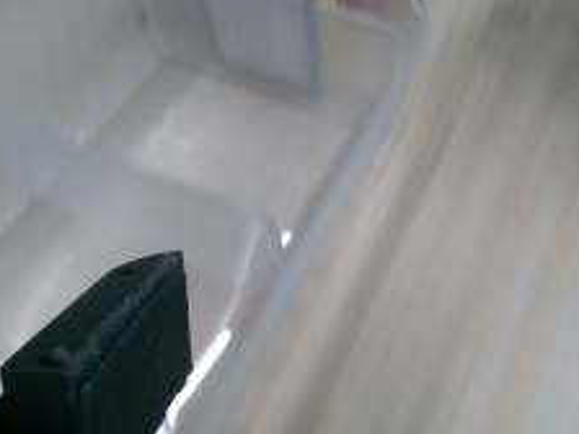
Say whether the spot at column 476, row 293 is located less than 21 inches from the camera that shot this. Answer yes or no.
Yes.
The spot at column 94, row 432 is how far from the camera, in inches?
Approx. 2.6 inches.
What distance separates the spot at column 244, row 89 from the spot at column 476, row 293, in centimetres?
Approx. 15.5 centimetres.
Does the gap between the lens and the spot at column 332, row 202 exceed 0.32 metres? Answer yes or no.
No.
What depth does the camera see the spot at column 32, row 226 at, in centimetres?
Approx. 25.1 centimetres.
